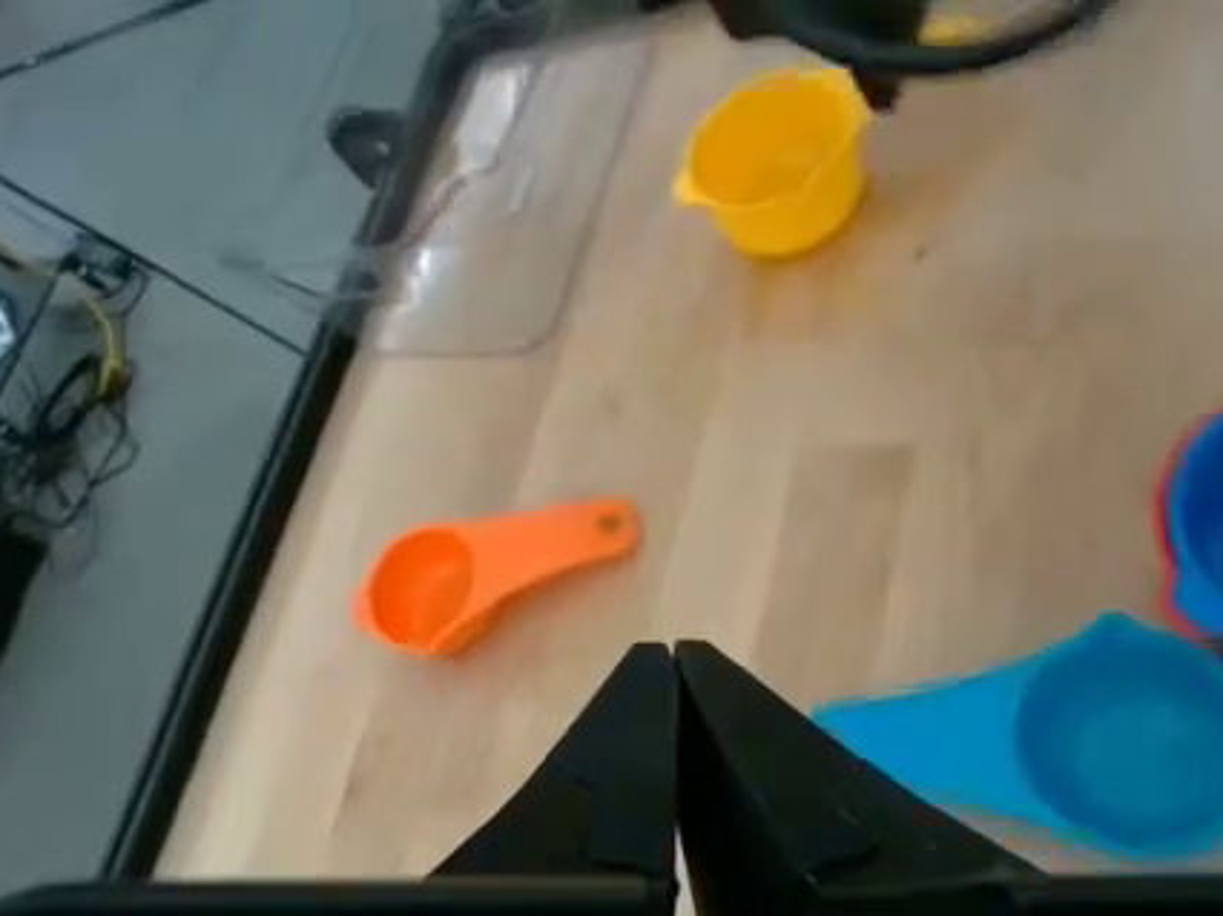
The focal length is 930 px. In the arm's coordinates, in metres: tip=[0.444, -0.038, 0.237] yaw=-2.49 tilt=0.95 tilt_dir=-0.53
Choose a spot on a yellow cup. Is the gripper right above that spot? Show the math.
Yellow cup: at (773, 173)
Where the gripper would land: (981, 903)
Error right in the image ≈ -0.028 m
Error up in the image ≈ 0.314 m
Image right, in the arm's axes = (cos(yaw), sin(yaw)) = (cos(-2.49), sin(-2.49)) = (-0.795, -0.606)
Image up, in the arm's axes = (-sin(yaw), cos(yaw)) = (0.606, -0.795)
Move = error right × image right + error up × image up = -0.028 × (-0.795, -0.606) + 0.314 × (0.606, -0.795) = (0.213, -0.233) m
New position = tip + move = (0.444, -0.038) + (0.213, -0.233) = (0.657, -0.271) m
Distance to move = √(0.213² + (-0.233)²) = 0.316 m
Lined up (within 0.02 m)? 0.316 ≥ 0.02, so no
